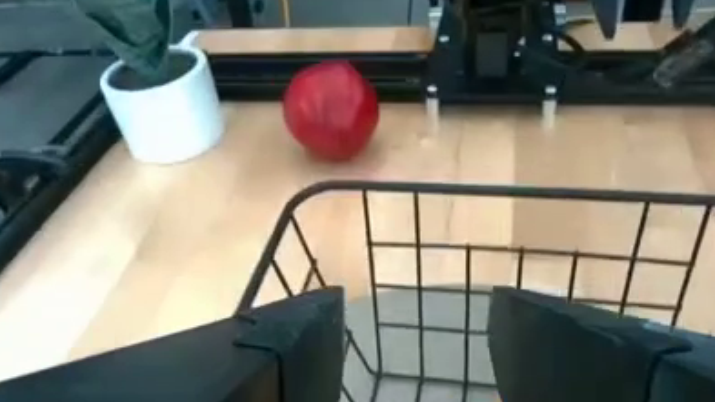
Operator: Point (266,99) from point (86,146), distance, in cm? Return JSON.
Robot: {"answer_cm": 18.0}
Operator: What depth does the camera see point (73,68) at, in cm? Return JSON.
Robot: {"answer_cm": 287.5}
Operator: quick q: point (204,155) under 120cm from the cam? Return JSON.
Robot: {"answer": true}
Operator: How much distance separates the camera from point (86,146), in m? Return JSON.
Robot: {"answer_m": 0.546}
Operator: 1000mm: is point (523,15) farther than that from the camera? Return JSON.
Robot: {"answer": false}
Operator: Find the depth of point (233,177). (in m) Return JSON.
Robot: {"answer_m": 0.518}
